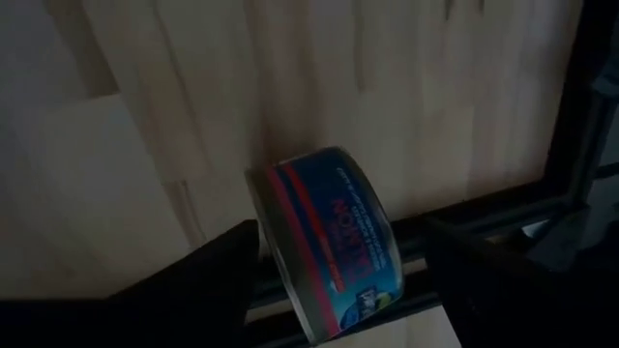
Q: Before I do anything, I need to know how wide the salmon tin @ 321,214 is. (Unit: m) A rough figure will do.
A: Around 0.04 metres.
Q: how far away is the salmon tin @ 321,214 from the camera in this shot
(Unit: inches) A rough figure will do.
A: Around 4 inches.
